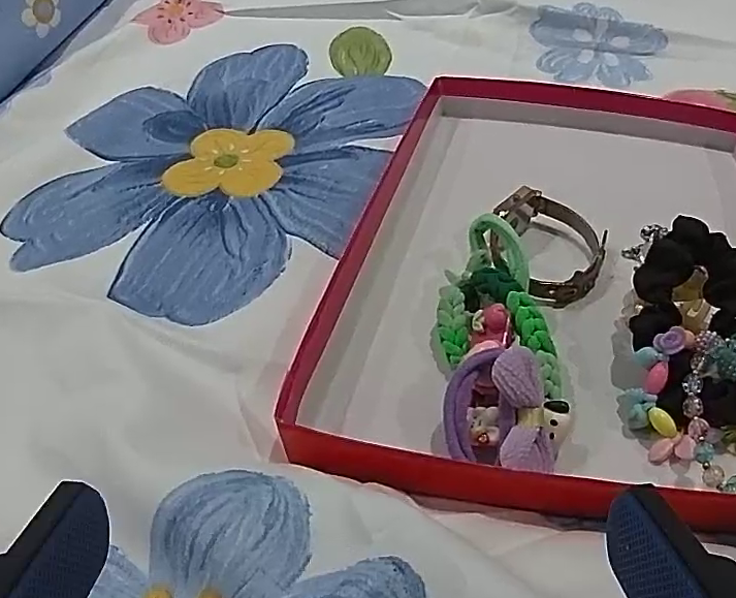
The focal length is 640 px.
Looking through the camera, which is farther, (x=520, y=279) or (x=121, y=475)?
(x=520, y=279)

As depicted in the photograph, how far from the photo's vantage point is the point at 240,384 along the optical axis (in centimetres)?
25.1

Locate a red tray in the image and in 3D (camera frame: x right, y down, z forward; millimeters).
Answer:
(334, 299), at (-14, 0, 262)

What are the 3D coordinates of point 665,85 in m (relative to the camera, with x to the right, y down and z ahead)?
(0.225, -0.162, 0.426)

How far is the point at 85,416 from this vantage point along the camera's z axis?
8.99 inches

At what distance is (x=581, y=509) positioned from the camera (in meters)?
0.186

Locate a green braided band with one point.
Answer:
(490, 307)

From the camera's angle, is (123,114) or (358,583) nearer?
(358,583)

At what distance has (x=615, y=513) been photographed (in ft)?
0.354

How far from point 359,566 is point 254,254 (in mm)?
193

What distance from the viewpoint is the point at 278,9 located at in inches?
20.12

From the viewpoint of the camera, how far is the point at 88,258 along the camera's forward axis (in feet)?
1.062

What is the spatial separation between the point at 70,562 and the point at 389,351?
0.184 metres

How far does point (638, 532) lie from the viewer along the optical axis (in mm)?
97

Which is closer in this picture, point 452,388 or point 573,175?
point 452,388

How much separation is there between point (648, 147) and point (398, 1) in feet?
0.812

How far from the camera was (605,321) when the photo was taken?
0.267 metres

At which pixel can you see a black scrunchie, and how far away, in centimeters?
(692, 264), 23.1 centimeters

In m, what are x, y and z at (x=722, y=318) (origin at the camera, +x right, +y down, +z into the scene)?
(0.141, 0.007, 0.227)

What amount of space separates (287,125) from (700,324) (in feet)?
0.925
